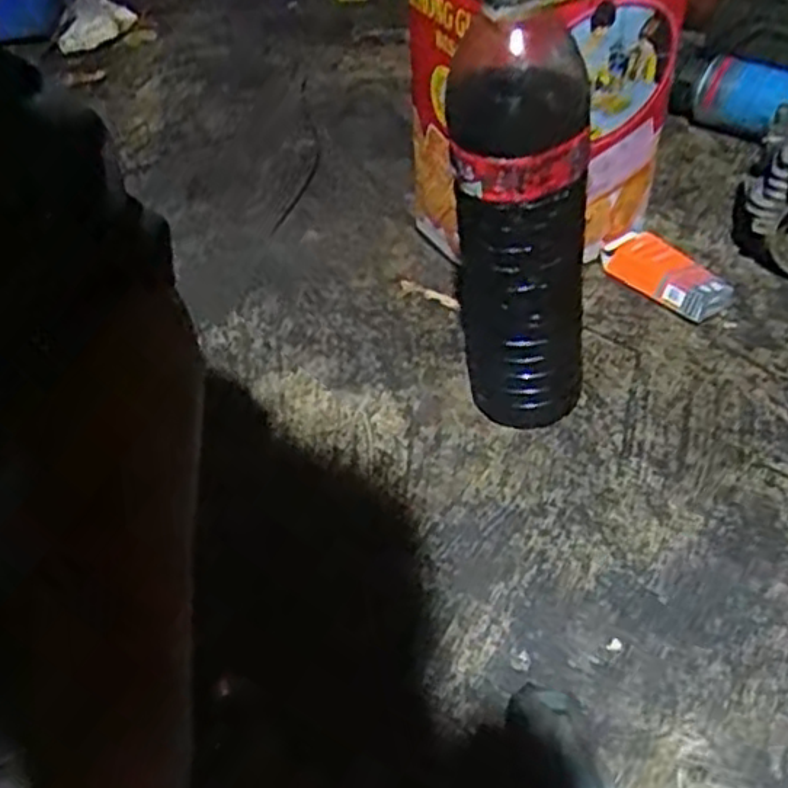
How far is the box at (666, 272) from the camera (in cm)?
74.5
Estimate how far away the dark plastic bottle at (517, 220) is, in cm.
56.8
